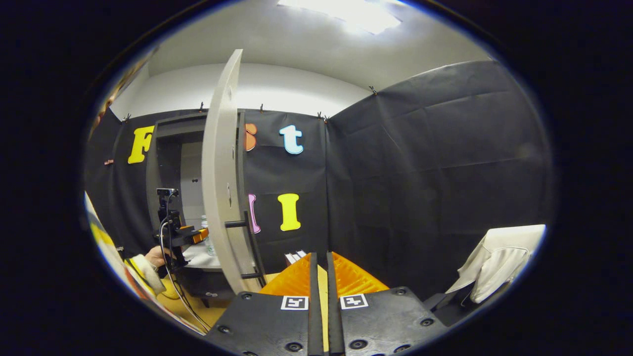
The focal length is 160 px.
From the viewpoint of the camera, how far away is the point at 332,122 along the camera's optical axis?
1.29 metres

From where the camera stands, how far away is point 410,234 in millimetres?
655

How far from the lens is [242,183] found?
0.46 metres

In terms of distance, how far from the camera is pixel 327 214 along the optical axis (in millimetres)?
1258

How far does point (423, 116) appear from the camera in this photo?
0.58m

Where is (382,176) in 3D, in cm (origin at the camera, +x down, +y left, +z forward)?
(-3.5, -36.1, 82.9)

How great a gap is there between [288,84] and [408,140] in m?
1.50

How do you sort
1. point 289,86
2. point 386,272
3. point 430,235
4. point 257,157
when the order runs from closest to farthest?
point 430,235
point 386,272
point 257,157
point 289,86

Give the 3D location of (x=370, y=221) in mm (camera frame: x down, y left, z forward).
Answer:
(275, -323, 907)

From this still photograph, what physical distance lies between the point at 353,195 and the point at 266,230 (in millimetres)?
651

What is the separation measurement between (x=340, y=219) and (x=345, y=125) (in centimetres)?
80.5

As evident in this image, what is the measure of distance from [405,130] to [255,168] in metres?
0.95

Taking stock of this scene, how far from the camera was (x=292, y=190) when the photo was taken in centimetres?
113.9

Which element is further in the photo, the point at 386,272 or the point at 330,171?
the point at 330,171

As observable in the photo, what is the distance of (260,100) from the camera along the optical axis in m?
1.27

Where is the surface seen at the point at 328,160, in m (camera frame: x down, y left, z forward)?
(-0.208, -0.093, 1.315)

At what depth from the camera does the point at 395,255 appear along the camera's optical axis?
28.02 inches

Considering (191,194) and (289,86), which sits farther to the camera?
(289,86)

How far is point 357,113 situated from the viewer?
99.4cm

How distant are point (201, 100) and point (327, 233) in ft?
6.12

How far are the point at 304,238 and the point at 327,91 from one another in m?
1.91

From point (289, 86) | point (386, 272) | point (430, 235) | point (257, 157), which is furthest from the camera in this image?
point (289, 86)
